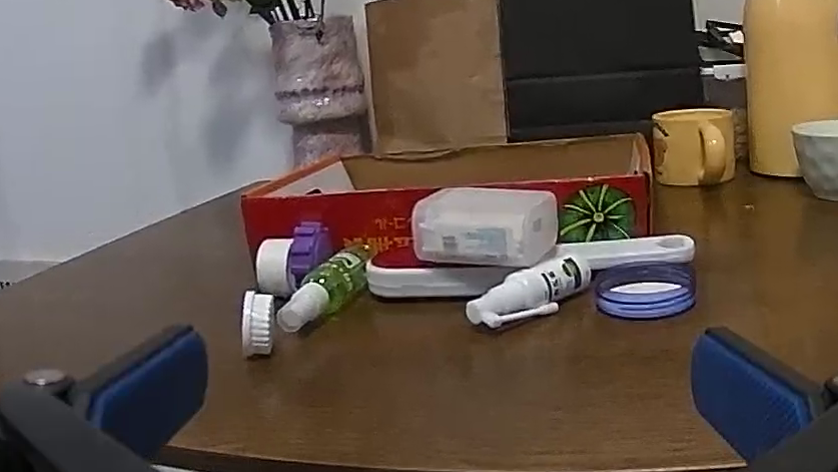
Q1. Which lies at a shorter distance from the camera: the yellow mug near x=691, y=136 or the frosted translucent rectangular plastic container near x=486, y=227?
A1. The frosted translucent rectangular plastic container is nearer.

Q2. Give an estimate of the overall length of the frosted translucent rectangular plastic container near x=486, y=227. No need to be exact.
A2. Roughly 10 centimeters.

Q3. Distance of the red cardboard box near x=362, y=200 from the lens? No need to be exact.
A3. It's about 58 centimeters away.

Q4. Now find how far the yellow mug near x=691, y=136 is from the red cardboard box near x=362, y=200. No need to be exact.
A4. Estimated: 40 centimeters.

